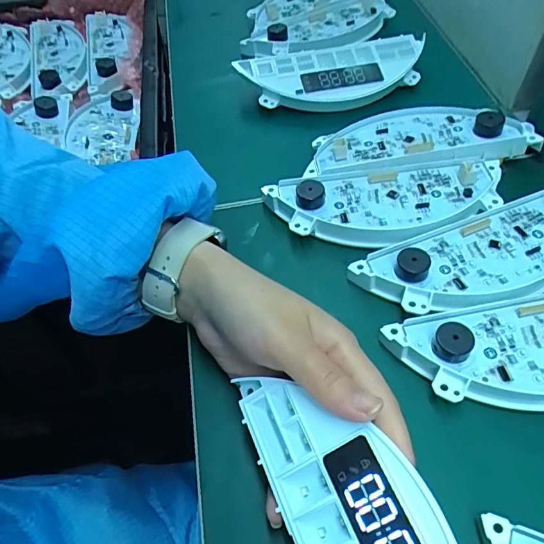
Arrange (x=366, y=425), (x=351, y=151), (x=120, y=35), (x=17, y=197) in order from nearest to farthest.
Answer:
(x=366, y=425) → (x=17, y=197) → (x=351, y=151) → (x=120, y=35)

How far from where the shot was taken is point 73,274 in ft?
0.79

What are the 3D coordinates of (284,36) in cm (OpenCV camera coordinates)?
(1.4, -25.6, 50.6)

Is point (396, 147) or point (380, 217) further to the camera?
point (396, 147)

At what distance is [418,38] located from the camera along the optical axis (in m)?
0.47

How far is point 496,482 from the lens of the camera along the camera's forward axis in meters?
0.24

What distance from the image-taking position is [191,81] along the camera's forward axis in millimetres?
564

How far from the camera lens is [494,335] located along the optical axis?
0.28m

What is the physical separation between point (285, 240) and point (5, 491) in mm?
318

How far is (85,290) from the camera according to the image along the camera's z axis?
9.56 inches

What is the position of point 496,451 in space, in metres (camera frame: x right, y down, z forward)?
(0.121, 0.097, 0.250)

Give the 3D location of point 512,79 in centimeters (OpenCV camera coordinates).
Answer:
(21.7, -17.4, 42.0)

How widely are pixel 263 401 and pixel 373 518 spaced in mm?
76

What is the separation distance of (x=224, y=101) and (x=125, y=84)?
0.11m

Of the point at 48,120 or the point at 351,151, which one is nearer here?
the point at 351,151

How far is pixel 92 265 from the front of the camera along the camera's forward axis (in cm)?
23.9

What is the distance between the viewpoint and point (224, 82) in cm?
49.9

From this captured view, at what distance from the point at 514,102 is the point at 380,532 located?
38.7 cm

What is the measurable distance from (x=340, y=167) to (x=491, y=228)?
120mm

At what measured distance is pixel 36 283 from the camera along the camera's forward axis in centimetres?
27.1

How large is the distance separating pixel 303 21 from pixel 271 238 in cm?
33.1

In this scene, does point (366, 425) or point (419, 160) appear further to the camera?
point (419, 160)

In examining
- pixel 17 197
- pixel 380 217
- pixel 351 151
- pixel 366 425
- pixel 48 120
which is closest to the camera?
pixel 366 425
